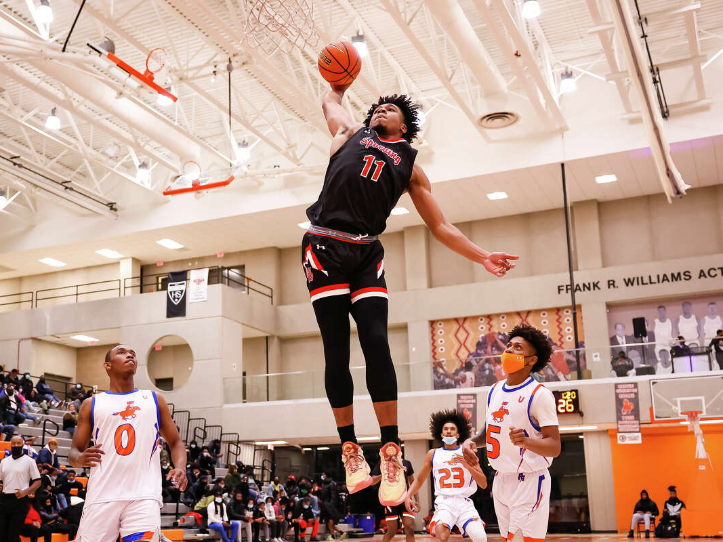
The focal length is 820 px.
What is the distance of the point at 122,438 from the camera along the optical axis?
5.44 m

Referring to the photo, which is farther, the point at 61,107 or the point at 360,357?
the point at 360,357

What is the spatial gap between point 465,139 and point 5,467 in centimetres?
1535

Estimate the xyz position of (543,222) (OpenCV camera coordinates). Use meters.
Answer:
(5.91, -1.57, 26.61)

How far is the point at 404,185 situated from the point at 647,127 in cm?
1520

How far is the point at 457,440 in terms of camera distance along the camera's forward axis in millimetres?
9512

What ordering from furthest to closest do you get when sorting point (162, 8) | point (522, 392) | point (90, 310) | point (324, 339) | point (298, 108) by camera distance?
point (90, 310), point (298, 108), point (162, 8), point (522, 392), point (324, 339)

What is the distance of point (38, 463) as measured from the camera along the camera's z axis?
14776 mm

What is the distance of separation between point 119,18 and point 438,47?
694 cm

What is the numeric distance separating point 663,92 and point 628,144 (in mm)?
1941

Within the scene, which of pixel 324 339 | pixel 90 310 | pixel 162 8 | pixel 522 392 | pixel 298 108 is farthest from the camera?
pixel 90 310

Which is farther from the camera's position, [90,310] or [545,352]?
[90,310]

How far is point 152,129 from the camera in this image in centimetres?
2208

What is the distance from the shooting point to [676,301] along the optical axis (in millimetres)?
24303

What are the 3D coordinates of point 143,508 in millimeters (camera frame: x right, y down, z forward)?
(-1387, 1510, 5246)

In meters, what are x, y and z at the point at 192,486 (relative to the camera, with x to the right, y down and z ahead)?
(-3.89, 4.94, 18.94)

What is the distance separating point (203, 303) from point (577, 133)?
490 inches

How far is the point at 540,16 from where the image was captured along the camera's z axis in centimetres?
1997

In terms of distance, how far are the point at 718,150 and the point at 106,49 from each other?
15.7 metres

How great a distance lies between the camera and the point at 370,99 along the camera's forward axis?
23405mm

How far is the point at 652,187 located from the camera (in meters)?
24.6

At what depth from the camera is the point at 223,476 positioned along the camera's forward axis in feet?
73.3
